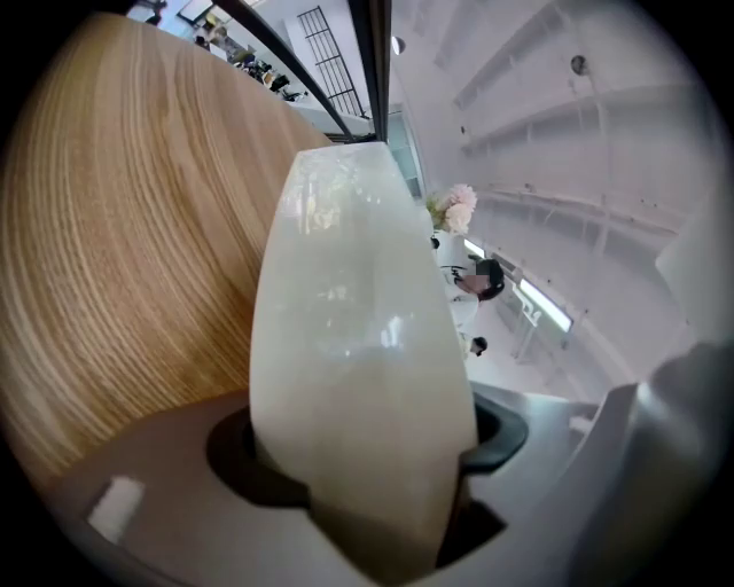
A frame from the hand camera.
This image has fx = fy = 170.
Is the surface at (499, 341) nearer the camera than the surface at (436, 185), or is it the reverse?
surface at (499, 341)
Is the surface at (484, 328) nearer the camera than the surface at (209, 297), or is it the reverse?
surface at (209, 297)
Is the surface at (516, 201) nearer the camera than the surface at (502, 355), or is it the reverse?
surface at (516, 201)
I'm wondering how far the surface at (436, 185) is from the surface at (502, 355). (in feet) Just the number.
17.5
For the log: distance between the surface at (209, 297) and the surface at (484, 328) (feet)? Just the number.
16.2
How far from the surface at (505, 162) is the surface at (516, 201) (feet)? Just the number.
3.6
Give me the depth of the surface at (505, 162). (in feet) Just the number.
8.9
